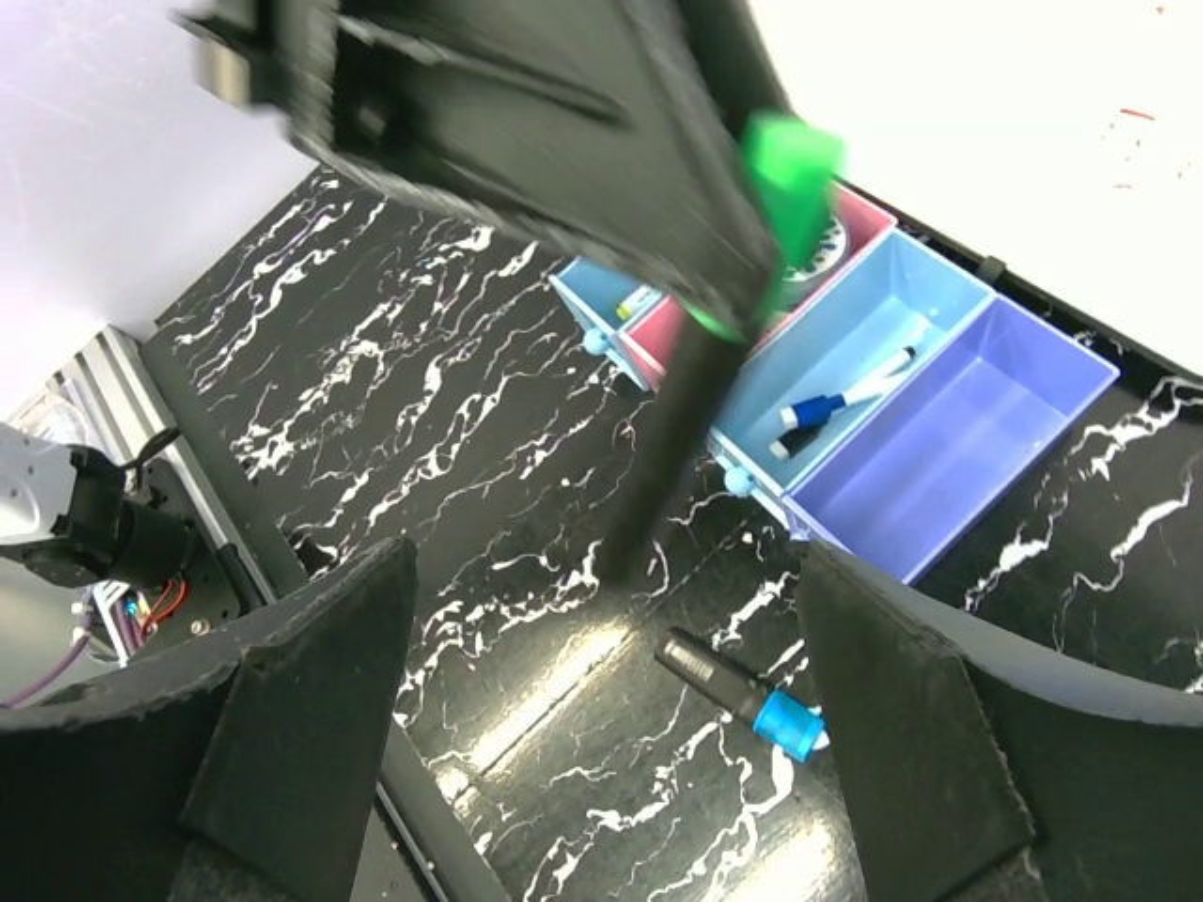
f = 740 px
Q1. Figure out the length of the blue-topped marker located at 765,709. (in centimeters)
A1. That's around 10.6 centimeters.

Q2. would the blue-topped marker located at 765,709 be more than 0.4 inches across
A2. Yep.

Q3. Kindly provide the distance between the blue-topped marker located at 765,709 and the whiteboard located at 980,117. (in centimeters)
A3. I'd say 38.1 centimeters.

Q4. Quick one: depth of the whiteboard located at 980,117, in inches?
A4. Approximately 17.7 inches.

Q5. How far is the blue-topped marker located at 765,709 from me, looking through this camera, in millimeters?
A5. The depth is 415 millimeters.

